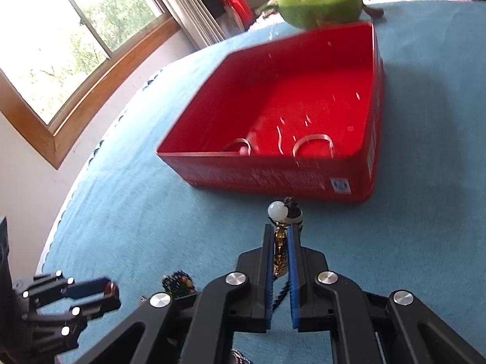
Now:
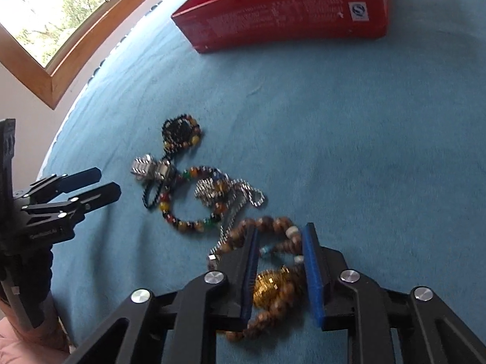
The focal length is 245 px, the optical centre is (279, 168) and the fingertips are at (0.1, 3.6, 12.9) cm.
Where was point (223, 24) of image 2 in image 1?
[208, 173]
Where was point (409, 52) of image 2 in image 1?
[390, 227]
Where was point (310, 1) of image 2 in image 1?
[291, 175]
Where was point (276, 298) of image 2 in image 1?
out of view
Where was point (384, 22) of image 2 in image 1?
[368, 189]
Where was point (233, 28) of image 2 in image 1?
[218, 178]
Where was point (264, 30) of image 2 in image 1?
[247, 186]
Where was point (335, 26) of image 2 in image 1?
[317, 193]
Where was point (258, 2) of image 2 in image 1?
[238, 166]
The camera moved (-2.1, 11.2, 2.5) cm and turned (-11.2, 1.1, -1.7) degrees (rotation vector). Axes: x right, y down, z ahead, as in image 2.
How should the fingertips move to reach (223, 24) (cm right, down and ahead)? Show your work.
Match in image 1: (208, 173)
Lens distortion: too large to triangulate
Depth ~ 23.1 cm
Right of the camera ~ -6.2 cm
Down from the camera ~ -16.0 cm
From the fingertips = (right, down, depth) - fingertips = (-6.2, -16.0, 23.1) - (0.1, 3.6, 12.9) = (-6.3, -19.6, 10.2) cm
Between the fingers? no
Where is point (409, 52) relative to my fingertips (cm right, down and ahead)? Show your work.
Match in image 1: (390, 227)
Lens distortion: too large to triangulate
Depth ~ 16.7 cm
Right of the camera ~ 10.9 cm
Down from the camera ~ -9.8 cm
From the fingertips = (right, down, depth) - fingertips = (10.9, -9.8, 16.7) - (0.1, 3.6, 12.9) = (10.8, -13.4, 3.8) cm
Between the fingers? no
